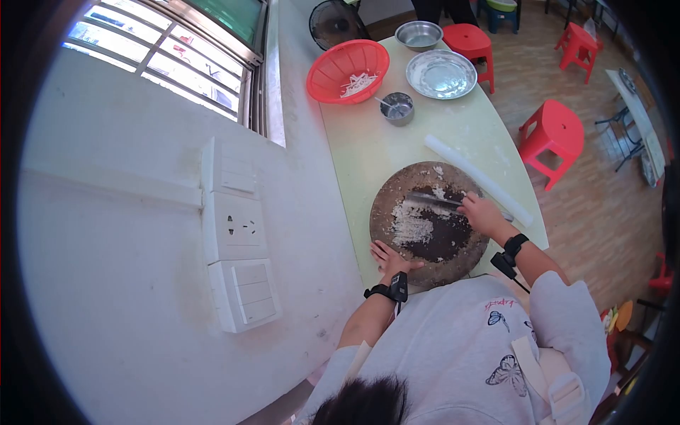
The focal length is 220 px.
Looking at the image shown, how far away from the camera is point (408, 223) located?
1.860 ft

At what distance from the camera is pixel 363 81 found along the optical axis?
28.00 inches

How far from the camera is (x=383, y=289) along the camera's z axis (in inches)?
16.65

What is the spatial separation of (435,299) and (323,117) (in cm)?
72.3

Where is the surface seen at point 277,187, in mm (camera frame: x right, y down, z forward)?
(-132, -49, 390)

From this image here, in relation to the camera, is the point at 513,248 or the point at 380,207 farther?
the point at 380,207

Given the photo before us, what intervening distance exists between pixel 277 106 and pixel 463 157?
21.60 inches

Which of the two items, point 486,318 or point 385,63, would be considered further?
point 385,63

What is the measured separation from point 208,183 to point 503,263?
20.88 inches

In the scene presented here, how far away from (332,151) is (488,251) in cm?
60.1

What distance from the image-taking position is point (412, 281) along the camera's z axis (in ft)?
1.781

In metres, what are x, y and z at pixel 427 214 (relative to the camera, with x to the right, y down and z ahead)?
(0.212, 0.002, 0.553)

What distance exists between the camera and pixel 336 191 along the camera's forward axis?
0.683m

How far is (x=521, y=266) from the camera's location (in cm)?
30.1

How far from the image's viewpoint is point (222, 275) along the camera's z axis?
0.683 feet

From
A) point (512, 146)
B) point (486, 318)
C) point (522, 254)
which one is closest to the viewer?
point (486, 318)

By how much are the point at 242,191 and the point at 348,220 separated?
17.27 inches

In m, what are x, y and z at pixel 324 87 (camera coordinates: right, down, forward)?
(-0.089, -0.467, 0.702)

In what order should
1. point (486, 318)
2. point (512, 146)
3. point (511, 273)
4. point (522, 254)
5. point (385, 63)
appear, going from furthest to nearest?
point (385, 63) > point (512, 146) > point (511, 273) > point (522, 254) > point (486, 318)

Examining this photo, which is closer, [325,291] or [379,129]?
[325,291]

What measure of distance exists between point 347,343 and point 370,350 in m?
0.052

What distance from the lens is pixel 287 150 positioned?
0.479 m

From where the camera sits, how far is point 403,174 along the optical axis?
0.596 metres
